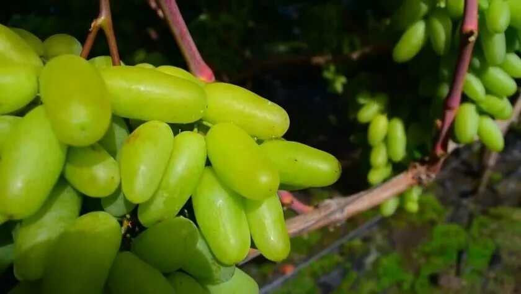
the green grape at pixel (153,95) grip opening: 15 mm
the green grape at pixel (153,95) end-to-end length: 30 mm
